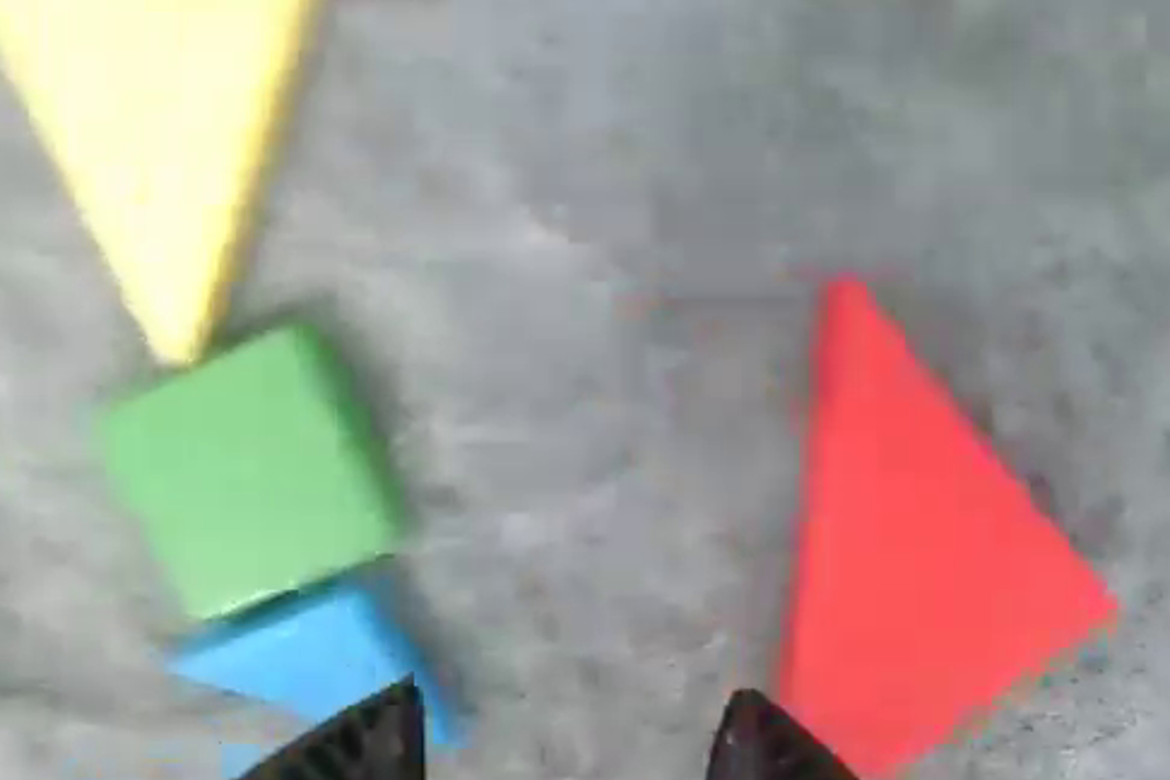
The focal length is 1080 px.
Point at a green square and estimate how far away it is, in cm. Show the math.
Location: (246, 468)
Endpoints: (145, 528), (369, 422)
Size in the image = sqrt((369 - 145)^2 + (528 - 422)^2) = 248 px
Physical size: about 3.8 cm
Depth = focal length * physical size / size in the image = 1080 * 3.8 / 248 = 16.5 cm
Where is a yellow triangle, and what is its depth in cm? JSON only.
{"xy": [150, 80], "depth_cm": 14.4}
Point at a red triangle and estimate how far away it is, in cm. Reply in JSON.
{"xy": [942, 588], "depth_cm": 18.1}
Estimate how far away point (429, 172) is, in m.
0.16
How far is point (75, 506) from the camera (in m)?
0.18
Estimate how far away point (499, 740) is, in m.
0.19
